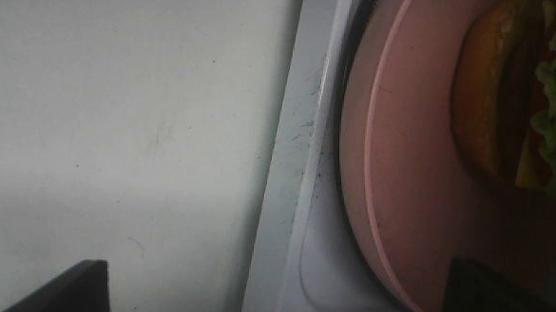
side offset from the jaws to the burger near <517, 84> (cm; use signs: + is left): -13.2
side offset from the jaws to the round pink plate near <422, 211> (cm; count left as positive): -8.8
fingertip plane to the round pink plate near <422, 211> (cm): 14.7
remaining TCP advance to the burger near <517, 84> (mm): 151
